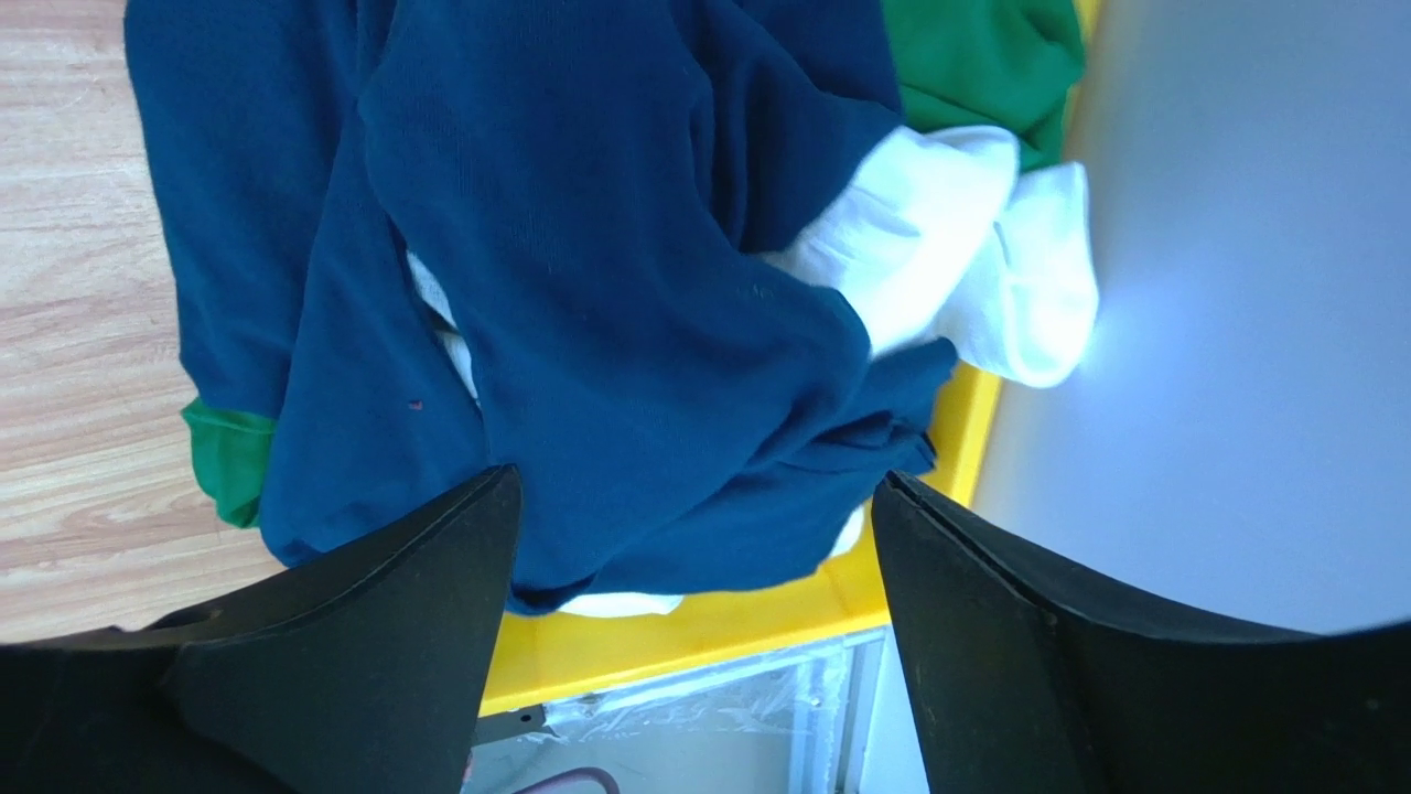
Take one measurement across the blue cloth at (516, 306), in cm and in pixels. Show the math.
Physical size: about 16.2 cm
Endpoints: (179, 306), (848, 306)
Apparent size = 848 - 179 = 669 px
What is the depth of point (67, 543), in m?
0.29
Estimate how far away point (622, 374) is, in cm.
15.8
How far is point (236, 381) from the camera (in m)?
0.17
